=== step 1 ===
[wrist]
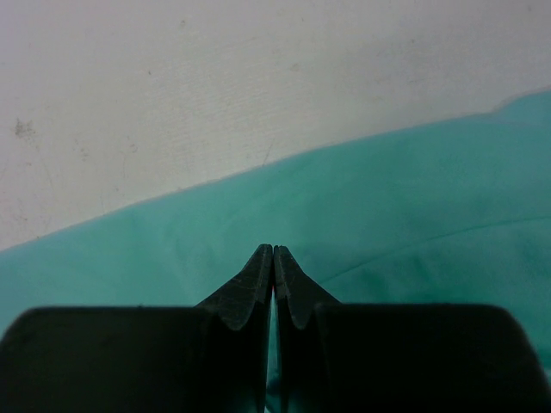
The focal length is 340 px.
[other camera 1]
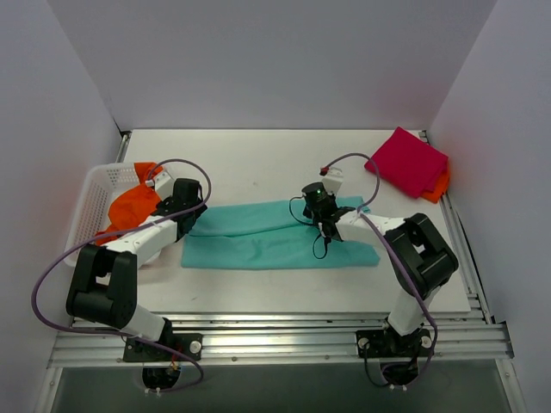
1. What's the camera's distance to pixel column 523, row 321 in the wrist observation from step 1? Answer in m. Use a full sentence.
Pixel column 523, row 321 in the wrist observation from step 1 lies at roughly 0.160 m from the camera.
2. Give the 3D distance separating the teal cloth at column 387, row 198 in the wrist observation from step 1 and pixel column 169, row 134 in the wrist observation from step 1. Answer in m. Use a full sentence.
The teal cloth at column 387, row 198 in the wrist observation from step 1 and pixel column 169, row 134 in the wrist observation from step 1 are 0.138 m apart.
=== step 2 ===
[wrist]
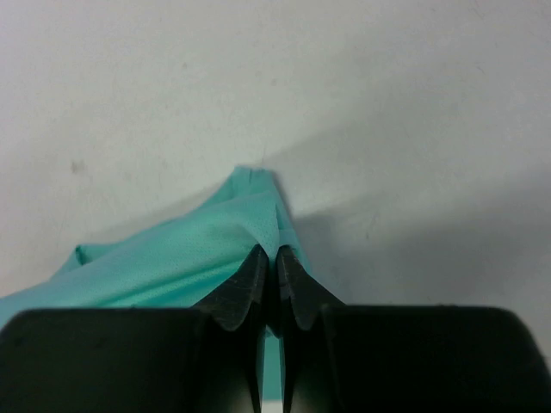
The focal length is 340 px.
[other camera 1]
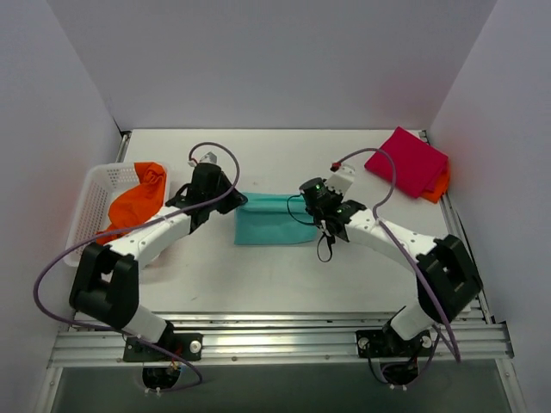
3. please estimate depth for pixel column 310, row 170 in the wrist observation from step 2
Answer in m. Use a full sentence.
In camera coordinates, pixel column 310, row 170 in the wrist observation from step 2 has a depth of 0.258 m.
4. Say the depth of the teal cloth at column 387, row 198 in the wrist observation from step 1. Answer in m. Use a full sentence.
Judging by eye, the teal cloth at column 387, row 198 in the wrist observation from step 1 is 0.180 m from the camera.
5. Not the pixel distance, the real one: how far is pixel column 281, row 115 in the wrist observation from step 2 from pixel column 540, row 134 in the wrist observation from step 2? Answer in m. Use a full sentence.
In the real scene, pixel column 281, row 115 in the wrist observation from step 2 and pixel column 540, row 134 in the wrist observation from step 2 are separated by 0.175 m, point to point.
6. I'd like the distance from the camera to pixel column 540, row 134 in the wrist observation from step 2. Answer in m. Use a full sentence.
The depth at pixel column 540, row 134 in the wrist observation from step 2 is 0.217 m.
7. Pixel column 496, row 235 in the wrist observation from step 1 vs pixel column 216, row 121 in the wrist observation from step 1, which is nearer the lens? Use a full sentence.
Of pixel column 216, row 121 in the wrist observation from step 1 and pixel column 496, row 235 in the wrist observation from step 1, the one nearer the lens is pixel column 496, row 235 in the wrist observation from step 1.
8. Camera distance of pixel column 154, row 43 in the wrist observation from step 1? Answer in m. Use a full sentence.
Relative to the camera, pixel column 154, row 43 in the wrist observation from step 1 sits at a depth of 0.224 m.
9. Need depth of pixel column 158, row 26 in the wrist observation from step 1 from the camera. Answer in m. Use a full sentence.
The distance from the camera to pixel column 158, row 26 in the wrist observation from step 1 is 0.225 m.
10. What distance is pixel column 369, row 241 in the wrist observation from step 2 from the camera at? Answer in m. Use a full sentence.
The depth of pixel column 369, row 241 in the wrist observation from step 2 is 0.243 m.
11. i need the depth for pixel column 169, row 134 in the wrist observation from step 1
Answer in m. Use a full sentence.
In camera coordinates, pixel column 169, row 134 in the wrist observation from step 1 has a depth of 0.215 m.
